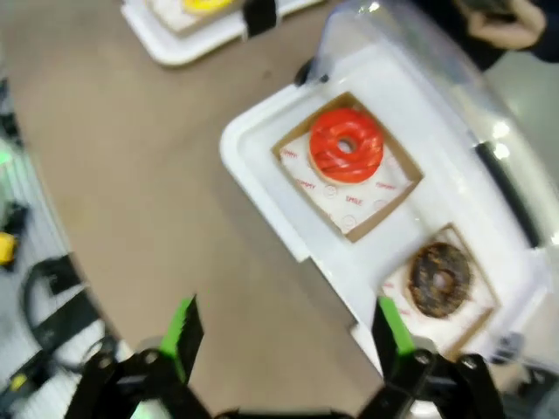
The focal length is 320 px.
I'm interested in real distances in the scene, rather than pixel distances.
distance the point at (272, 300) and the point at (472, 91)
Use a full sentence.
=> Going straight from the point at (272, 300) to the point at (472, 91) covers 30.1 cm.
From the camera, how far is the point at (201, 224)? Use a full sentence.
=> The distance from the camera to the point at (201, 224) is 36.9 cm.
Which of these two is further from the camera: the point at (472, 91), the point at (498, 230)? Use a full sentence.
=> Of the pair the point at (472, 91) and the point at (498, 230), the one farther out is the point at (498, 230).
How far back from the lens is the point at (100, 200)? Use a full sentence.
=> Relative to the camera, the point at (100, 200) sits at a depth of 36.7 cm.
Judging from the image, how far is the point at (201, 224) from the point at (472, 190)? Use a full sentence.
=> Taking depth into account, the point at (201, 224) and the point at (472, 190) are 36.4 cm apart.
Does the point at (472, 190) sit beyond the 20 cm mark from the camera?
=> Yes.
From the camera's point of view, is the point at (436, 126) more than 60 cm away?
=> No.
